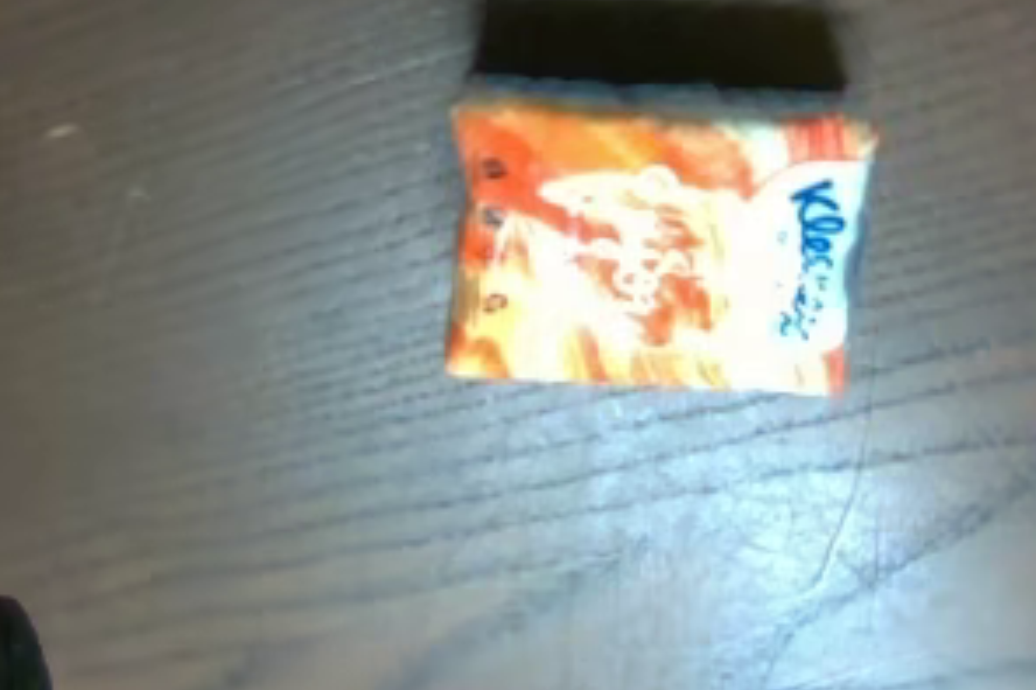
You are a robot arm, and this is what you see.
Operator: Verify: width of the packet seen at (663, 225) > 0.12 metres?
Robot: no
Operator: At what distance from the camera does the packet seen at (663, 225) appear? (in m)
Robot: 0.195 metres
